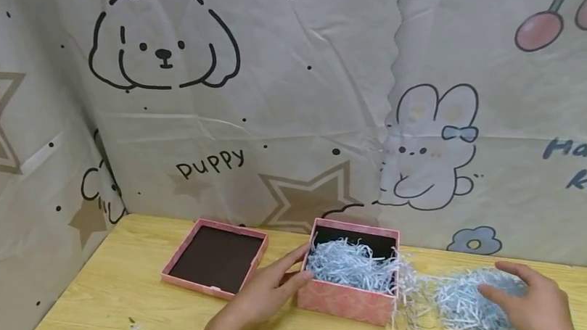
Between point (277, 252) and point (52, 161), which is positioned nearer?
point (52, 161)

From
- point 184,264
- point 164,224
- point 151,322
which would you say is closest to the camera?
point 151,322

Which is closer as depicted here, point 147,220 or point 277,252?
point 277,252

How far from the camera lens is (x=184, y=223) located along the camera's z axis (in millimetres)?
747

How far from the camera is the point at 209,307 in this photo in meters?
0.576

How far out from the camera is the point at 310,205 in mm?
684

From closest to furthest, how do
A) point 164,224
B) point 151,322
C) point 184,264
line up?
point 151,322
point 184,264
point 164,224

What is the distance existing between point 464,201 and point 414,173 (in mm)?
113

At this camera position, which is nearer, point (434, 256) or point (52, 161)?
point (52, 161)

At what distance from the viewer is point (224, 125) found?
60.7 cm

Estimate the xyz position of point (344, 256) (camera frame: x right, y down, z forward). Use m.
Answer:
(0.081, 0.165, 0.571)

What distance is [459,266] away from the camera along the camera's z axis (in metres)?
0.655

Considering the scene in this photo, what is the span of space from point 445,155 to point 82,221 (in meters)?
0.650

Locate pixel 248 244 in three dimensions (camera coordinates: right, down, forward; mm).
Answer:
(-87, 173, 677)

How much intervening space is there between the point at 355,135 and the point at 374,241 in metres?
0.198

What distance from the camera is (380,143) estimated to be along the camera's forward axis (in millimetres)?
593

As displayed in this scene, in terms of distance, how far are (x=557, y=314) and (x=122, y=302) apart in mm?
640

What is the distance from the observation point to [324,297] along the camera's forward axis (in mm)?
547

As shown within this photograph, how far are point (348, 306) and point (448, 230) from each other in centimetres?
26.7

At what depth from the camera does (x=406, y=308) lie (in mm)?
575

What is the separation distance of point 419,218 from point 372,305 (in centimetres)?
22.3

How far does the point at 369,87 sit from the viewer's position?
547mm

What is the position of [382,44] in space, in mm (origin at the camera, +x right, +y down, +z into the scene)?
(120, -181, 515)
